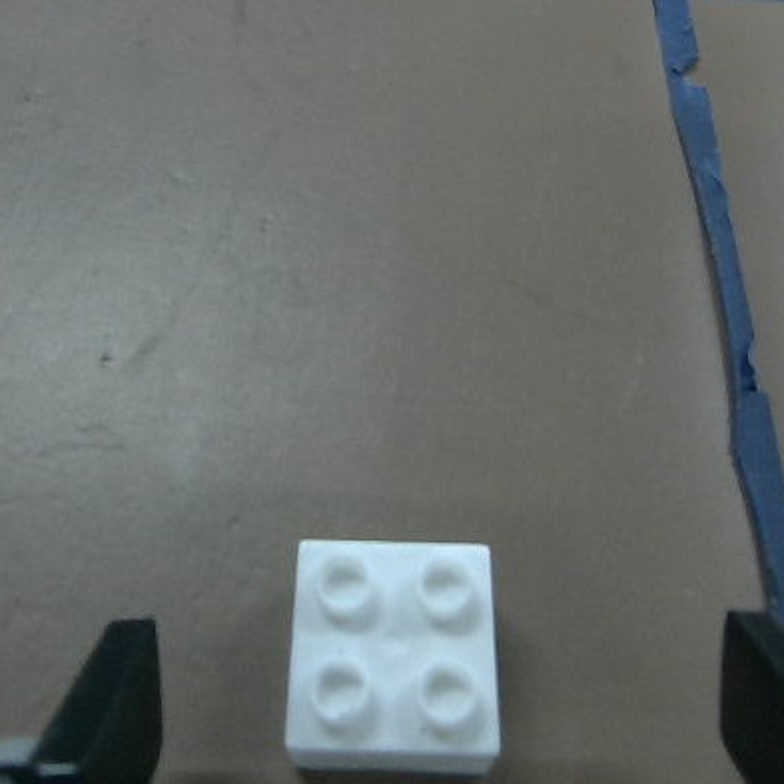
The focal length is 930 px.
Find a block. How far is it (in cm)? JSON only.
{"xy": [392, 673], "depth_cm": 14.1}
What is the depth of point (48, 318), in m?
0.202
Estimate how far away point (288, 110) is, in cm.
23.7
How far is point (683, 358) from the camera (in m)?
0.197
